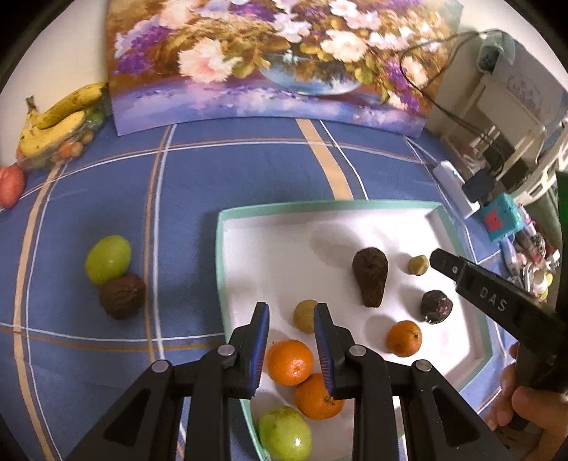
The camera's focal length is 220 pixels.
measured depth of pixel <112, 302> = 128 mm
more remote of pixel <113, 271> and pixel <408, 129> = pixel <408, 129>
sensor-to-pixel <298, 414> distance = 113 mm
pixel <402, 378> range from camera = 59 mm
